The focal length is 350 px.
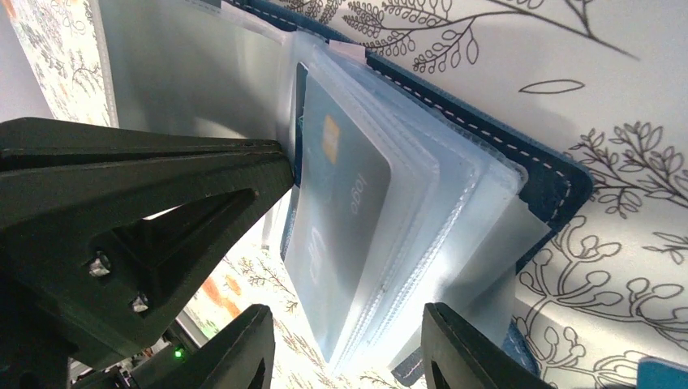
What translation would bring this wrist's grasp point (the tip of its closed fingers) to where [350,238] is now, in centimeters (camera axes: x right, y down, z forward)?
(0.0, -2.3, 0.0)

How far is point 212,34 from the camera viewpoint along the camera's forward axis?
0.11m

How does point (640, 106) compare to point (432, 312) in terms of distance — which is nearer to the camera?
point (640, 106)

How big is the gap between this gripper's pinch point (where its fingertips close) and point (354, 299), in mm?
7

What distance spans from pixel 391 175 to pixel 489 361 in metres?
0.04

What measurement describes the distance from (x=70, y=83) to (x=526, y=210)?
15.40 inches

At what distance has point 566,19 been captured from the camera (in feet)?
0.20

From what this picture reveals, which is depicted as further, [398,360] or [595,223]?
[398,360]

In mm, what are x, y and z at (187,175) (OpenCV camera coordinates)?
(-45, -6, 99)

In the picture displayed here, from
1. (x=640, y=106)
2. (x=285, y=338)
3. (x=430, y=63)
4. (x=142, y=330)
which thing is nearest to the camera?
(x=640, y=106)

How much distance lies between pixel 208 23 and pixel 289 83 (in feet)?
0.10

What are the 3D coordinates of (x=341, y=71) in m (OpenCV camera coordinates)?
(-0.001, -0.032, 0.088)

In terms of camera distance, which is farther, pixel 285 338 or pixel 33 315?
pixel 285 338

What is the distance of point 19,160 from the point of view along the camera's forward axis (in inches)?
3.60

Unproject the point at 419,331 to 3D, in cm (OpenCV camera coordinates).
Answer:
(2.3, 4.1, 10.7)

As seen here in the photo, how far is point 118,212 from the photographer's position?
0.289ft

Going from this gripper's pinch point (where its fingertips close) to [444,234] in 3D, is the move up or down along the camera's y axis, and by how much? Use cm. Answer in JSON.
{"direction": "up", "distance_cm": 2.5}

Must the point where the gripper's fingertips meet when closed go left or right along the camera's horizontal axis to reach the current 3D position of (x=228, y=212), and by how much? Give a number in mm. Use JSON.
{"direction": "left", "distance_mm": 43}

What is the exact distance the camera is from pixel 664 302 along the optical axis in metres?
0.07

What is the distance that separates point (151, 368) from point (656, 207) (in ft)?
1.57

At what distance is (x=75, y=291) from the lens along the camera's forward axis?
88 mm

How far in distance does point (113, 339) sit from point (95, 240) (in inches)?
1.34

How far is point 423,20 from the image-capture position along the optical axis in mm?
78

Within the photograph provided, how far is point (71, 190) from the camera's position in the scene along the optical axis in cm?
8.3

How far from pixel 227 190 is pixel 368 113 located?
5.5 cm

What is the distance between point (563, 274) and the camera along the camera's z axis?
81 millimetres

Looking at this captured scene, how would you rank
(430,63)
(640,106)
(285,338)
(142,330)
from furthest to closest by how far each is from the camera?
1. (285,338)
2. (142,330)
3. (430,63)
4. (640,106)
